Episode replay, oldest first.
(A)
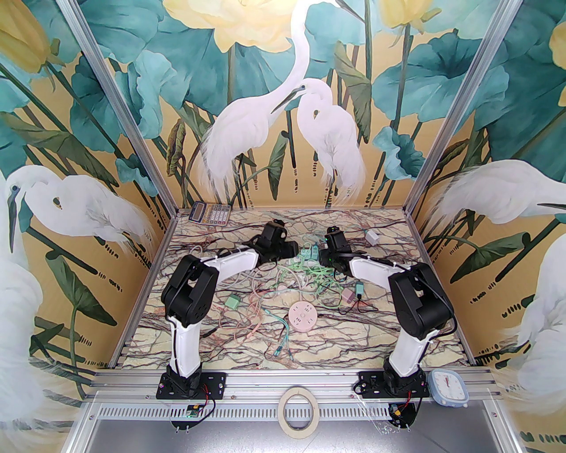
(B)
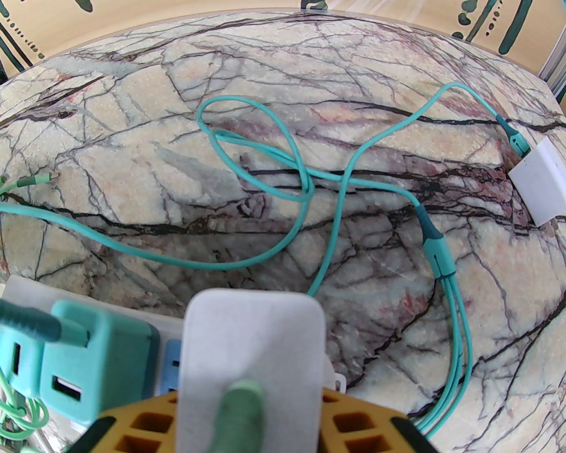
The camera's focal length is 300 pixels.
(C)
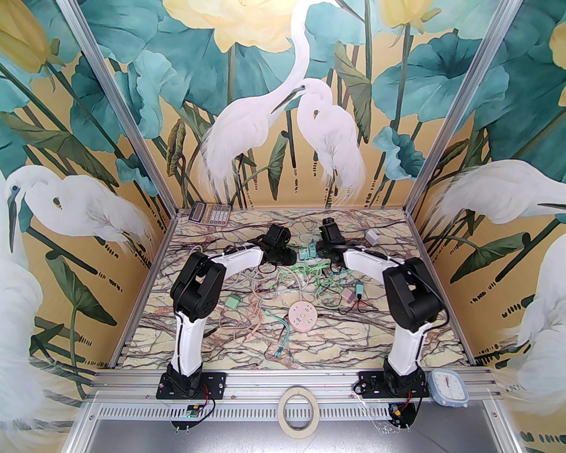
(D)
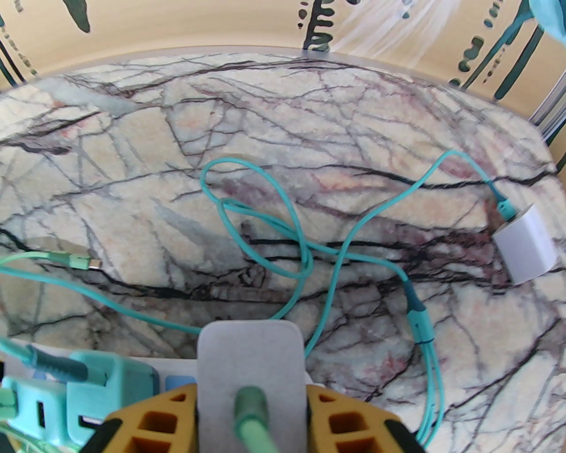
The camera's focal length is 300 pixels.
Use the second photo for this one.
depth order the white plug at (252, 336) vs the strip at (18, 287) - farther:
The strip
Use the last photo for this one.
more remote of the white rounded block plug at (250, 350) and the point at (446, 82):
The point at (446, 82)
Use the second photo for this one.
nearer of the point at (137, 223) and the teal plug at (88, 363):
The teal plug at (88, 363)
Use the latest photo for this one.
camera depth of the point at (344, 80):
0.244 m
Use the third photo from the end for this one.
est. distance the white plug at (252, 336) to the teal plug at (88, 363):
0.050 m
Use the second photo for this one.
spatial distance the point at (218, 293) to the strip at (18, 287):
0.146 m
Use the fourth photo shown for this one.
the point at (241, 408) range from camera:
0.065 m
